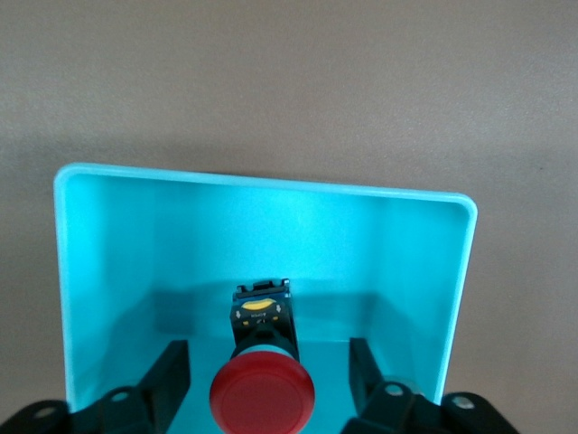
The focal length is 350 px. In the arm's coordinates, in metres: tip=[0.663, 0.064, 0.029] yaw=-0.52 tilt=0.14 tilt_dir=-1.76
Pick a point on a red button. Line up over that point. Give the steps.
Red button: pixel (262, 396)
Spot straight below the gripper: (269, 353)
Error right in the image ≈ -0.001 m
Error up in the image ≈ 0.012 m, ignoring height (the point only appears below the landing spot because of the viewpoint)
Image right, in the arm's axes = (cos(yaw), sin(yaw)) = (cos(-0.52), sin(-0.52)) = (0.868, -0.497)
Image up, in the arm's axes = (-sin(yaw), cos(yaw)) = (0.497, 0.868)
Move = error right × image right + error up × image up = -0.001 × (0.868, -0.497) + 0.012 × (0.497, 0.868) = (0.005, 0.011) m
New position = tip + move = (0.663, 0.064) + (0.005, 0.011) = (0.668, 0.075) m
Distance to move = √(0.005² + 0.011²) = 0.012 m
Already lined up (within 0.02 m)? 0.012 < 0.02, so yes
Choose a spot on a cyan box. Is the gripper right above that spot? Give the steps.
Cyan box: pixel (452, 271)
Spot straight below the gripper: (269, 353)
Error right in the image ≈ 0.070 m
Error up in the image ≈ 0.048 m
Image right, in the arm's axes = (cos(yaw), sin(yaw)) = (cos(-0.52), sin(-0.52)) = (0.868, -0.497)
Image up, in the arm's axes = (-sin(yaw), cos(yaw)) = (0.497, 0.868)
Move = error right × image right + error up × image up = 0.070 × (0.868, -0.497) + 0.048 × (0.497, 0.868) = (0.085, 0.007) m
New position = tip + move = (0.663, 0.064) + (0.085, 0.007) = (0.748, 0.071) m
Distance to move = √(0.085² + 0.007²) = 0.085 m
Lined up (within 0.02 m)? 0.085 ≥ 0.02, so no
